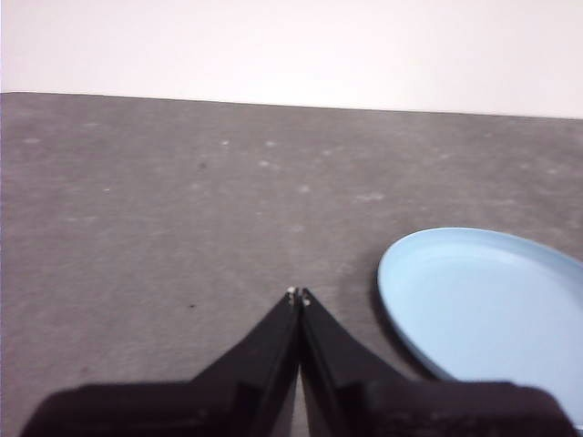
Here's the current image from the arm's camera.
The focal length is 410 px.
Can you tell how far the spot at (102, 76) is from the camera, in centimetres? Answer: 69.2 cm
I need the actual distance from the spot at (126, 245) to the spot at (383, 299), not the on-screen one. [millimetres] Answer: 219 mm
